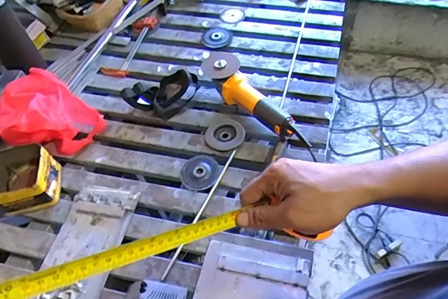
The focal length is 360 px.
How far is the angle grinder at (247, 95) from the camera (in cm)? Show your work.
Endpoints: (209, 54), (284, 137)
Actual span ~ 28.1 cm
Apparent span = sqrt((284 - 209)**2 + (137 - 54)**2) = 112 px
Distance = focal length * actual span / apparent span = 360 * 28.1 / 112 = 90.3 cm
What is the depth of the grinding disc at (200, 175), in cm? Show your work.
Endpoints: (180, 172), (219, 172)
Actual span ~ 9.0 cm
Apparent span = 219 - 180 = 39 px
Distance = focal length * actual span / apparent span = 360 * 9.0 / 39 = 83.1 cm
